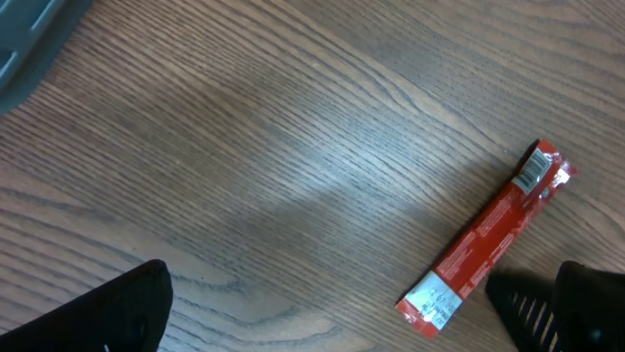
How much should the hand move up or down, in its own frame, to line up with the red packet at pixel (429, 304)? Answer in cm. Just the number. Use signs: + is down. 11.8
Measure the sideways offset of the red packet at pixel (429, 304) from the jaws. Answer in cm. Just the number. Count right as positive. 4.7
